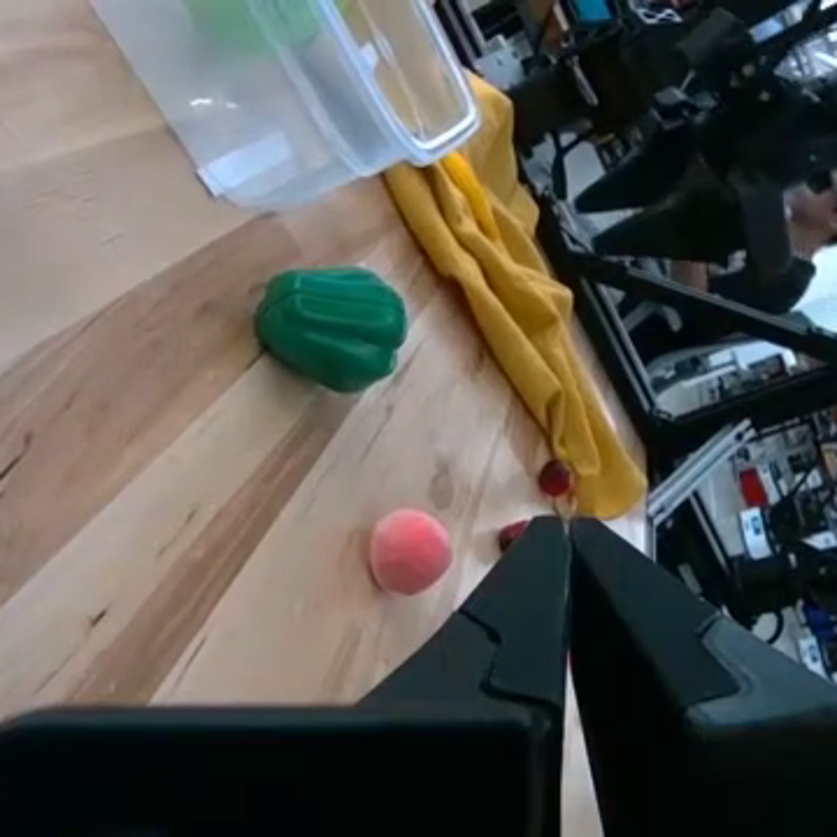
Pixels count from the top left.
Relative to where the gripper currently aims, the yellow cloth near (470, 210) lies 39mm to the left and 19mm up.
For the fingers to line up with the red ball near (408, 542), the hand should shift 52mm to the left.
Along where the gripper points, the separation between its tips and the red ball near (408, 542) is 171mm.
The forward offset of the yellow cloth from the gripper's fingertips along the tool axis is 433mm.
